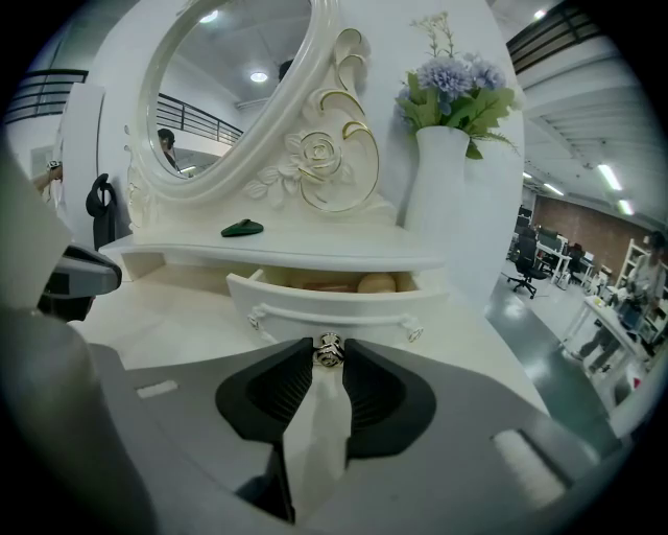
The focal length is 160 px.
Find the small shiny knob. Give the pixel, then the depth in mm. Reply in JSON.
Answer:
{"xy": [329, 348], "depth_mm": 104}

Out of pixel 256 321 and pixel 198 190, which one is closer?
pixel 256 321

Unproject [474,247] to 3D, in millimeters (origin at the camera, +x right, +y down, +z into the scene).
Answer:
(273, -33, 246)

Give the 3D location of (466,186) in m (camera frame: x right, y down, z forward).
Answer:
(0.218, -0.128, 0.200)

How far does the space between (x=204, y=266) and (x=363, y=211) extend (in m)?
0.331

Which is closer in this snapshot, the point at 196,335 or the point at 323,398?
the point at 323,398

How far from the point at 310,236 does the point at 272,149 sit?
0.156 metres

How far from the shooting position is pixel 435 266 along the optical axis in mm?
128

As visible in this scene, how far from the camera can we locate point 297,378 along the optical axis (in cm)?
8.5

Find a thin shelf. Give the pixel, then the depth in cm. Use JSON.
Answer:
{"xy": [283, 254], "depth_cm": 12.5}

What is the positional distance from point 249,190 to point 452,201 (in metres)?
0.311

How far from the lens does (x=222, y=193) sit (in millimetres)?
222

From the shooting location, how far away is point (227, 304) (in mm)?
191

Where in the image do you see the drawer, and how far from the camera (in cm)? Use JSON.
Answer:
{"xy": [334, 306], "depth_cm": 10.6}

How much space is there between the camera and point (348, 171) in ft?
0.653

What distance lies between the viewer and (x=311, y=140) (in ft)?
0.595

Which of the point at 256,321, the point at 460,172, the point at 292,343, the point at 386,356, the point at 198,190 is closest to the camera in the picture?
the point at 386,356

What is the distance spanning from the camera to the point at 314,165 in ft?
0.620

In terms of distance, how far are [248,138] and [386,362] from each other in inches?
11.76

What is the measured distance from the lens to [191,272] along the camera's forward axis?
0.264 m
